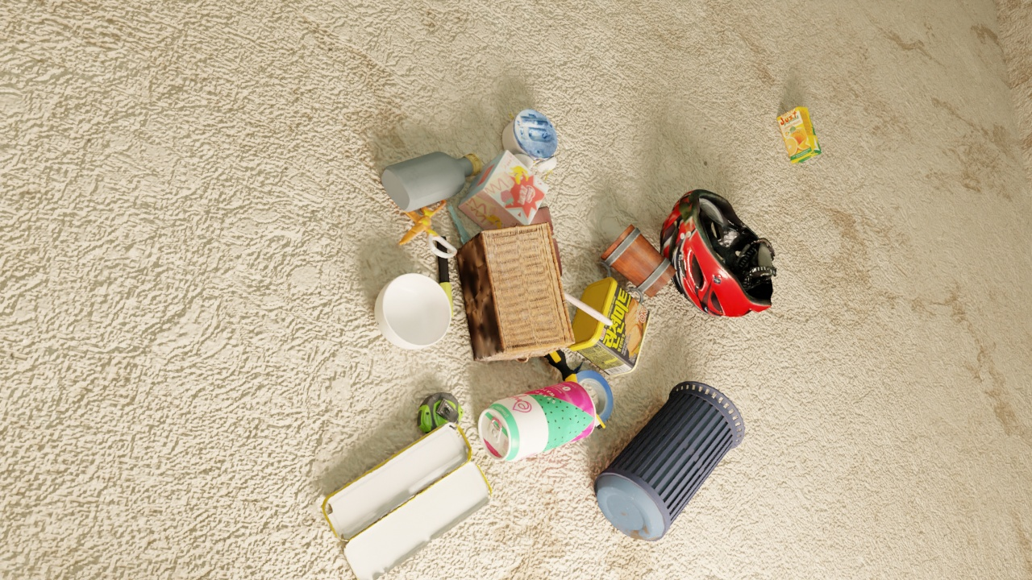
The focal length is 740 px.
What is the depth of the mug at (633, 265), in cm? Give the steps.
Endpoints: (615, 240), (664, 286)
Real size: about 11.6 cm
Size in pixels = sqrt((664 - 615)^2 + (286 - 240)^2) = 67 px
Distance from the camera = focal length * real size / size in pixels = 740 * 11.6 / 67 = 128.1 cm
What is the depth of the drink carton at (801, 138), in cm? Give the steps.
Endpoints: (790, 110), (807, 159)
Real size: about 12.2 cm
Size in pixels = sqrt((807 - 790)^2 + (159 - 110)^2) = 52 px
Distance from the camera = focal length * real size / size in pixels = 740 * 12.2 / 52 = 173.6 cm
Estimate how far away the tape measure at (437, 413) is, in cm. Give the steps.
Endpoints: (417, 422), (461, 407)
Real size: about 6.4 cm
Size in pixels = sqrt((461 - 417)^2 + (422 - 407)^2) = 46 px
Distance from the camera = focal length * real size / size in pixels = 740 * 6.4 / 46 = 103.0 cm
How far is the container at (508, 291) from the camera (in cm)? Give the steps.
Endpoints: (501, 229), (525, 359)
Real size: about 19.4 cm
Size in pixels = sqrt((525 - 501)^2 + (359 - 229)^2) = 132 px
Distance from the camera = focal length * real size / size in pixels = 740 * 19.4 / 132 = 108.8 cm
